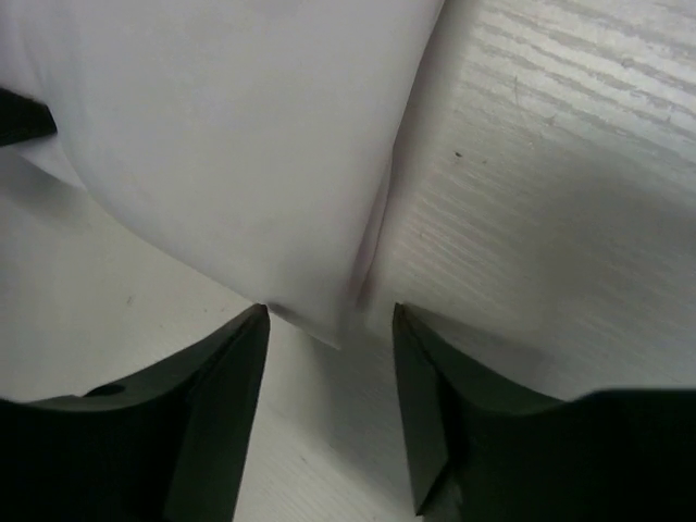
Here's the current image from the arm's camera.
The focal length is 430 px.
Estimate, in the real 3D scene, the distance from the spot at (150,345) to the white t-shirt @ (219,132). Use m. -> 0.127 metres
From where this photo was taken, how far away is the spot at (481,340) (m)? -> 0.136 metres
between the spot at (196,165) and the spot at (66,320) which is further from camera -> the spot at (66,320)
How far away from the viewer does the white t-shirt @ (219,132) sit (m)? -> 0.160 metres
